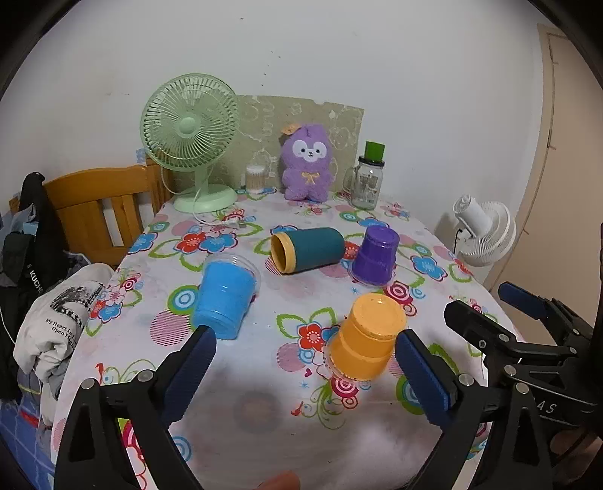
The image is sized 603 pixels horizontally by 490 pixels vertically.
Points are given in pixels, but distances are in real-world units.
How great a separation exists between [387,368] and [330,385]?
0.072 metres

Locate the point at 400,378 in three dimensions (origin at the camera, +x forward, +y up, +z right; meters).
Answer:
(0.223, -0.131, 0.110)

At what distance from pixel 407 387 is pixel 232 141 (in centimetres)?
52.7

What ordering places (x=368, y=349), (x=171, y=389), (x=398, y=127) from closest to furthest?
(x=171, y=389)
(x=368, y=349)
(x=398, y=127)

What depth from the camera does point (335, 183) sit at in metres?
0.704

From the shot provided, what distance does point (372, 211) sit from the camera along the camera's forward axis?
2.003 feet

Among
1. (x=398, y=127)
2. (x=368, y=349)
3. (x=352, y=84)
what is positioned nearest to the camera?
(x=368, y=349)

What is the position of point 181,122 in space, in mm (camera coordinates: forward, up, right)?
(338, 268, -232)

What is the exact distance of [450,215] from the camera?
0.853 meters

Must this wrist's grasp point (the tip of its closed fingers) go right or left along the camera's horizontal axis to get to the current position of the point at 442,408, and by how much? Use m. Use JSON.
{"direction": "right", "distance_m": 0.050}

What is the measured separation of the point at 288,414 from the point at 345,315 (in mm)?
152

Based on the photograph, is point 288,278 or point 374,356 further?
point 288,278

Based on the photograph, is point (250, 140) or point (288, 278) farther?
point (250, 140)

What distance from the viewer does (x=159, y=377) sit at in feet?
0.220

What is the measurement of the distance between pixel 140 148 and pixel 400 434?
0.849m

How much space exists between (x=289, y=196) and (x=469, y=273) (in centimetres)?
48.8

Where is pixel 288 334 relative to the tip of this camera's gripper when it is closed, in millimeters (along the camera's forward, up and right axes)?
(134, -50, -18)

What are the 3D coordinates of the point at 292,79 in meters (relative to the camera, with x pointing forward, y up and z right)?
(0.491, 0.506, -0.030)

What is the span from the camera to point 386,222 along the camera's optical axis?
0.562 metres

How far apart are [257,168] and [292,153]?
11.0 centimetres

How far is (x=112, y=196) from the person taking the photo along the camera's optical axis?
527 millimetres

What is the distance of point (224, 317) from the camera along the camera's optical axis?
22.2 cm

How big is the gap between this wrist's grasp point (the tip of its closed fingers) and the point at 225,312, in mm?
124

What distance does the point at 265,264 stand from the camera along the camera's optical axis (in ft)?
1.216

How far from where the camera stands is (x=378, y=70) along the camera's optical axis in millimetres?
490

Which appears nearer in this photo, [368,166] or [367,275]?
[367,275]

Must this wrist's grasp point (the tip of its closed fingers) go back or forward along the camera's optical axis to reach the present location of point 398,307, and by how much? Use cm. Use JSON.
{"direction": "forward", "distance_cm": 7.5}
